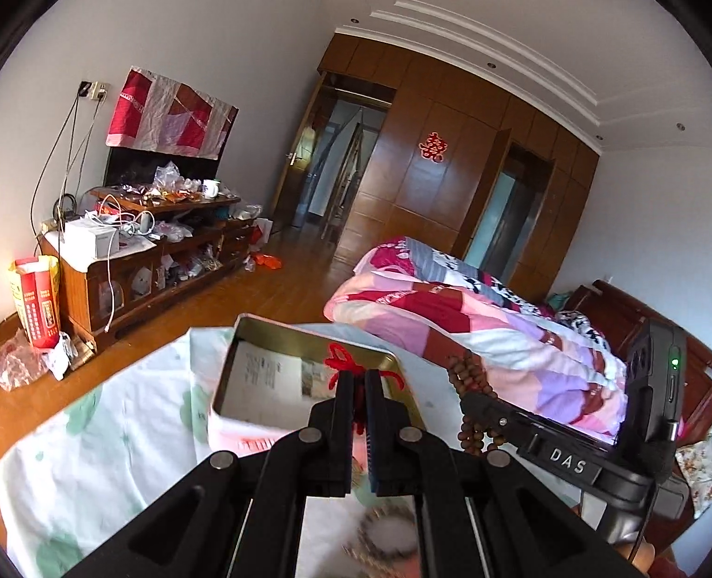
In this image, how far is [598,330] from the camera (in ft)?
5.638

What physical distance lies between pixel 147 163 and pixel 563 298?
11.393ft

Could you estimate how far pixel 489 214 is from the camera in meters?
3.464

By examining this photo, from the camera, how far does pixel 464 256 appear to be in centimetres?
276.9

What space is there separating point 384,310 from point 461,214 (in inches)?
101.18

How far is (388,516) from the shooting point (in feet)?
0.602

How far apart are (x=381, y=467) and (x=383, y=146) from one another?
3182 mm

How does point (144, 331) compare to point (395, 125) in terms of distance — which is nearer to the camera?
point (144, 331)

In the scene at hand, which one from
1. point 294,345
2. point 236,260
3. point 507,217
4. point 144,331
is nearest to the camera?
point 294,345

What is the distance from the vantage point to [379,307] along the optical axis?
73.6 centimetres

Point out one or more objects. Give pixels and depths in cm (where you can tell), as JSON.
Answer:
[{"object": "open metal tin", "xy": [241, 356], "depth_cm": 29.2}, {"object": "cluttered wooden cabinet", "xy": [157, 248]}, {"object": "red cord necklace", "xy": [340, 357]}]

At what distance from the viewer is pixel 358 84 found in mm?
2787

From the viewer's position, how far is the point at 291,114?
2513 millimetres

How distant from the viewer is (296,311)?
1792mm

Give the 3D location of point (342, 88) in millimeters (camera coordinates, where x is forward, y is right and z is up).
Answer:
(3026, -173, 2599)

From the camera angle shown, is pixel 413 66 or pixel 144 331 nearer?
pixel 144 331

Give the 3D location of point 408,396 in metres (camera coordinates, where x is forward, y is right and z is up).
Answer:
(0.297, 0.058, -0.118)

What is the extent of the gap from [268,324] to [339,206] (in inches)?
157.37
